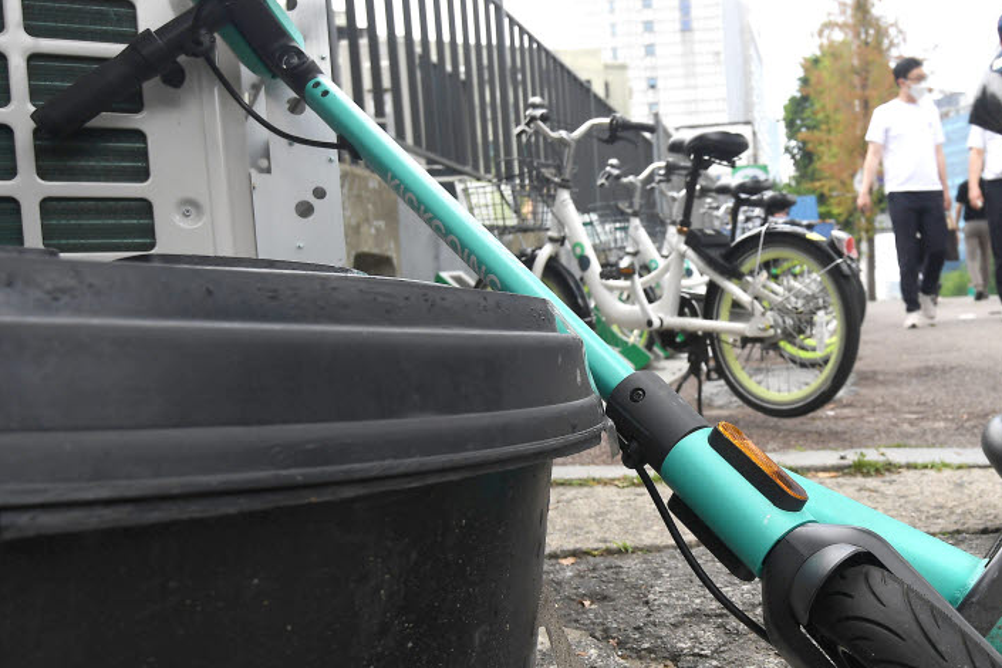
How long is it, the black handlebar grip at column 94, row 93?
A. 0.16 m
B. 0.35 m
A
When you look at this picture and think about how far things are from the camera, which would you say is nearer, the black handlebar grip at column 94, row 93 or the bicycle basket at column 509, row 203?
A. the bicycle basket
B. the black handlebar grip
B
